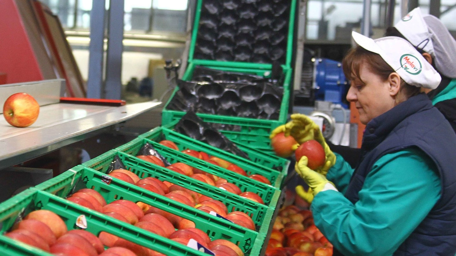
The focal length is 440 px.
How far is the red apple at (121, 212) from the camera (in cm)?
165.0
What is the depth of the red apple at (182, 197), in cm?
204.7
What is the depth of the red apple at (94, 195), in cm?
169.7
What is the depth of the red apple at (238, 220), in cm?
195.8
